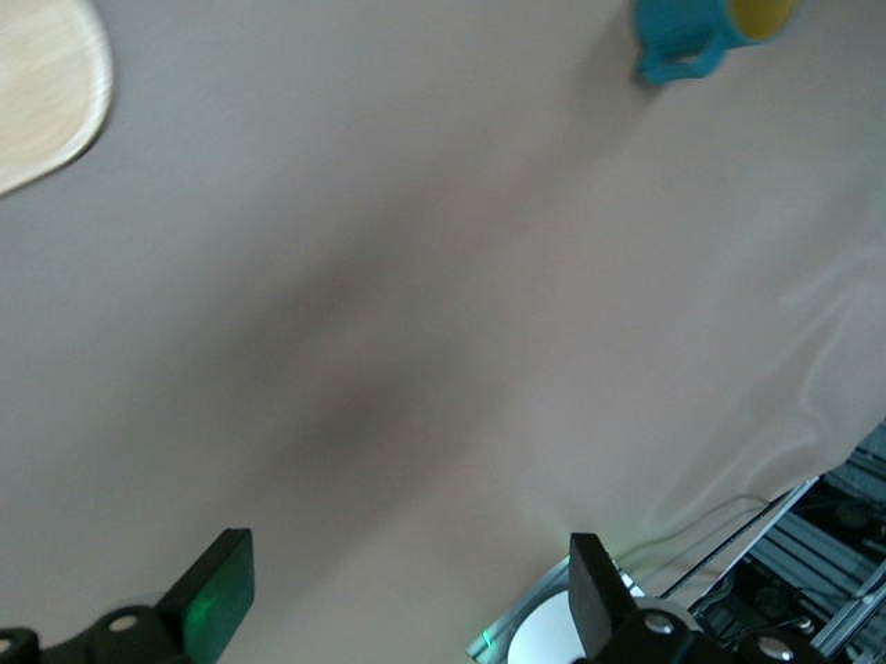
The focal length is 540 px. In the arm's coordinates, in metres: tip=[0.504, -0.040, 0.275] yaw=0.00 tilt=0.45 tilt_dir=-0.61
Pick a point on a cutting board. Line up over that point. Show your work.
Cutting board: at (57, 79)
Going straight down, the gripper lands at: (297, 306)
Offset right in the picture ≈ -0.122 m
Offset up in the picture ≈ 0.156 m
Picture right, in the arm's axes = (cos(yaw), sin(yaw)) = (cos(0.00), sin(0.00)) = (1.000, 0.000)
Picture up, in the arm's axes = (-sin(yaw), cos(yaw)) = (0.000, 1.000)
Move = offset right × picture right + offset up × picture up = -0.122 × (1.000, 0.000) + 0.156 × (0.000, 1.000) = (-0.122, 0.156) m
Target = tip + move = (0.504, -0.040) + (-0.122, 0.156) = (0.382, 0.116) m
Length of the move = √((-0.122)² + 0.156²) = 0.198 m
Lined up before the move (within 0.02 m)? 0.198 ≥ 0.02, so no
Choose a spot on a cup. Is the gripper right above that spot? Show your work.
Cup: at (687, 35)
Going straight down, the gripper lands at: (297, 306)
Offset right in the picture ≈ 0.308 m
Offset up in the picture ≈ 0.193 m
Picture right, in the arm's axes = (cos(yaw), sin(yaw)) = (cos(0.00), sin(0.00)) = (1.000, 0.000)
Picture up, in the arm's axes = (-sin(yaw), cos(yaw)) = (0.000, 1.000)
Move = offset right × picture right + offset up × picture up = 0.308 × (1.000, 0.000) + 0.193 × (0.000, 1.000) = (0.308, 0.193) m
Target = tip + move = (0.504, -0.040) + (0.308, 0.193) = (0.812, 0.153) m
Length of the move = √(0.308² + 0.193²) = 0.363 m
Lined up (within 0.02 m)? 0.363 ≥ 0.02, so no
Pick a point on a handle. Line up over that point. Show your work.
Handle: at (654, 69)
Going straight down, the gripper lands at: (297, 306)
Offset right in the picture ≈ 0.307 m
Offset up in the picture ≈ 0.173 m
Picture right, in the arm's axes = (cos(yaw), sin(yaw)) = (cos(0.00), sin(0.00)) = (1.000, 0.000)
Picture up, in the arm's axes = (-sin(yaw), cos(yaw)) = (0.000, 1.000)
Move = offset right × picture right + offset up × picture up = 0.307 × (1.000, 0.000) + 0.173 × (0.000, 1.000) = (0.307, 0.173) m
Target = tip + move = (0.504, -0.040) + (0.307, 0.173) = (0.811, 0.133) m
Length of the move = √(0.307² + 0.173²) = 0.352 m
Lined up before the move (within 0.02 m)? 0.352 ≥ 0.02, so no
